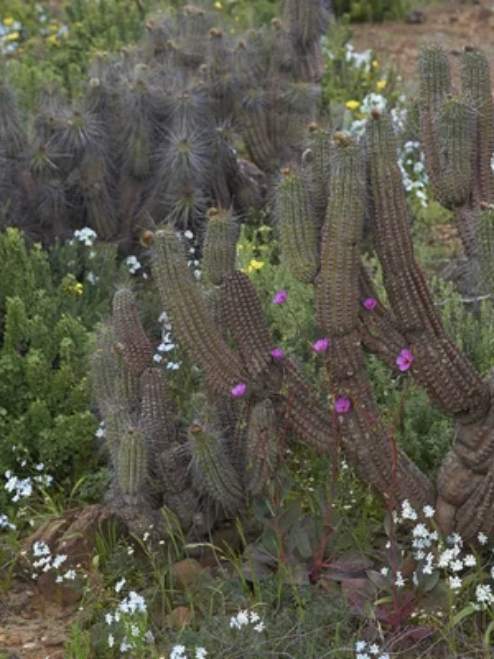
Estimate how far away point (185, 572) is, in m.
4.297
